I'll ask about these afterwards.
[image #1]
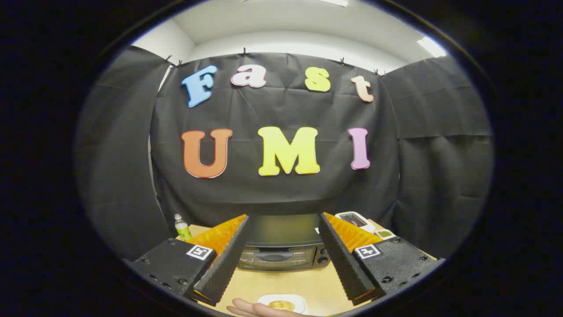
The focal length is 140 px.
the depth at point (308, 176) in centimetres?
77.4cm.
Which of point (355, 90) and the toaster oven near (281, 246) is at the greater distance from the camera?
Point (355, 90).
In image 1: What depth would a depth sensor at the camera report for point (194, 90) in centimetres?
66.9cm.
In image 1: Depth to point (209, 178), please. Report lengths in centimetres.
71.6cm.
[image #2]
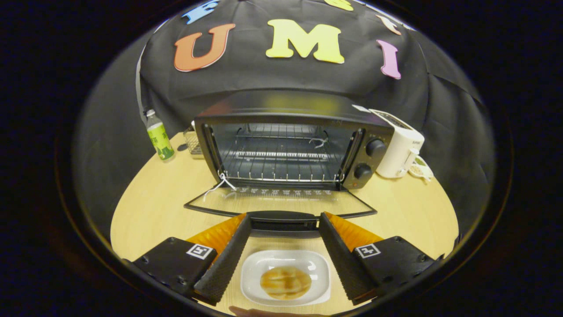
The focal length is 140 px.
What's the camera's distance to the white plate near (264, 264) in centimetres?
17.5cm.
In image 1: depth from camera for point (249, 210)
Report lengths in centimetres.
73.4cm.
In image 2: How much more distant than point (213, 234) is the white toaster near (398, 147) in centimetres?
17.5cm.
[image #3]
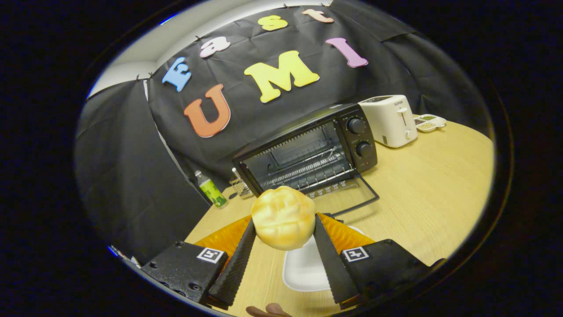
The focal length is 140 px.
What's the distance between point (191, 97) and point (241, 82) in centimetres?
34.3cm.
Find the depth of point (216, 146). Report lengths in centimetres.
75.4cm.
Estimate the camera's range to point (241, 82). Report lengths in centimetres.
63.7cm.
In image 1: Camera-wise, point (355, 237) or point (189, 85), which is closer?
Point (355, 237).
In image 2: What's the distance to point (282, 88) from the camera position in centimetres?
49.4cm.
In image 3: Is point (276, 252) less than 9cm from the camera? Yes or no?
No.
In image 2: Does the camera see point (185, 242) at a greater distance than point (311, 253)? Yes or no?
No.
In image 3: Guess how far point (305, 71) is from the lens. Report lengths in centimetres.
59.0cm.
